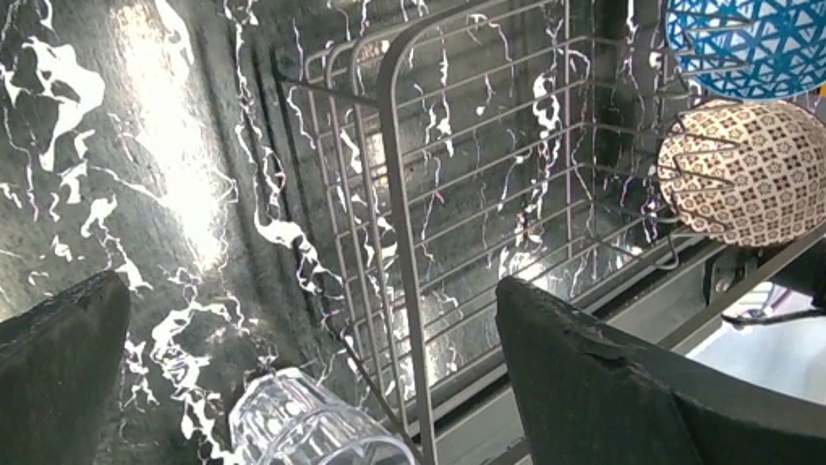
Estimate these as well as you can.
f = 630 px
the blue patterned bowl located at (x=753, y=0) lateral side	right
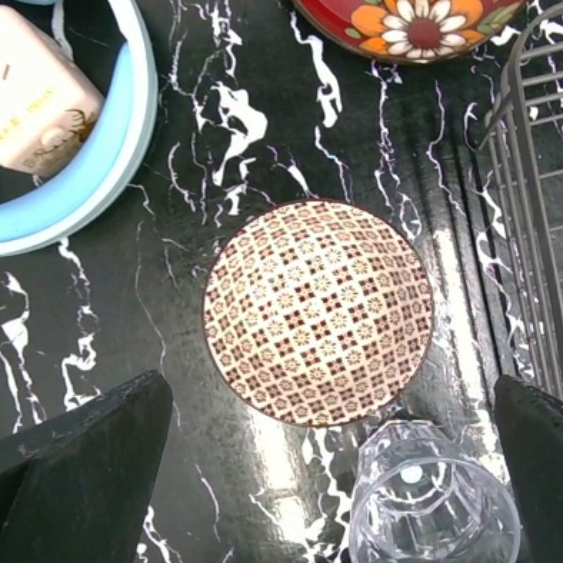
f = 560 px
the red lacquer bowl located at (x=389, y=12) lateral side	right
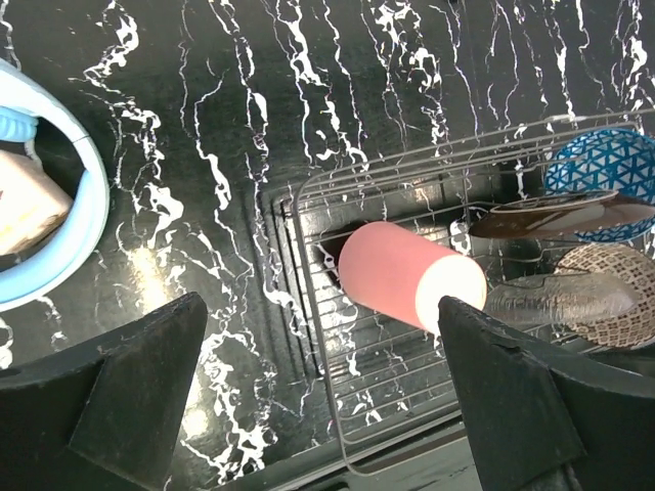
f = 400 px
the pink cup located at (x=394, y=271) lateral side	right
